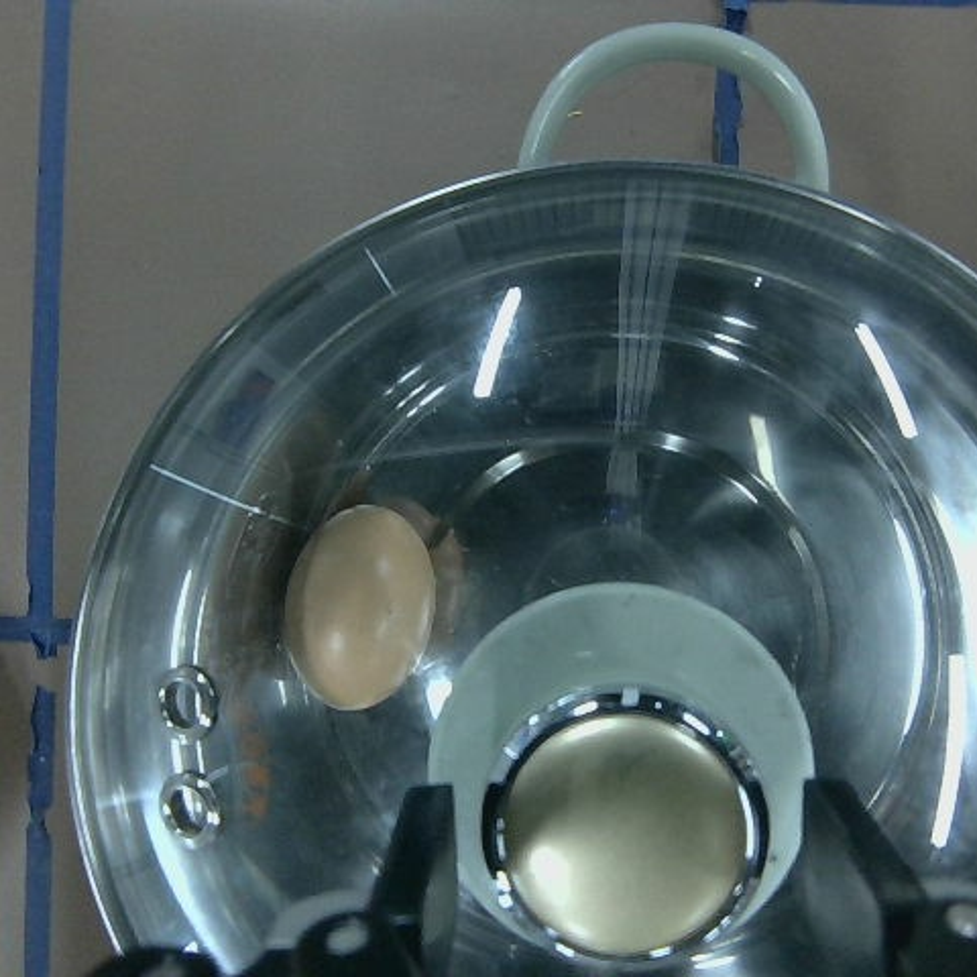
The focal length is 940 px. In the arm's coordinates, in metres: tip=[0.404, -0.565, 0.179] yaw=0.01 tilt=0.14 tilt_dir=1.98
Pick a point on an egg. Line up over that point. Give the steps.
Egg: at (359, 599)
Spot straight below the gripper: (627, 835)
Error right in the picture ≈ -0.073 m
Error up in the picture ≈ 0.032 m
Picture right, in the arm's axes = (cos(yaw), sin(yaw)) = (cos(0.01), sin(0.01)) = (1.000, 0.010)
Picture up, in the arm's axes = (-sin(yaw), cos(yaw)) = (-0.010, 1.000)
Move = error right × picture right + error up × picture up = -0.073 × (1.000, 0.010) + 0.032 × (-0.010, 1.000) = (-0.073, 0.031) m
Goal = tip + move = (0.404, -0.565) + (-0.073, 0.031) = (0.331, -0.534) m
Length of the move = √((-0.073)² + 0.031²) = 0.079 m
Lined up before the move (within 0.02 m)? 0.079 ≥ 0.02, so no
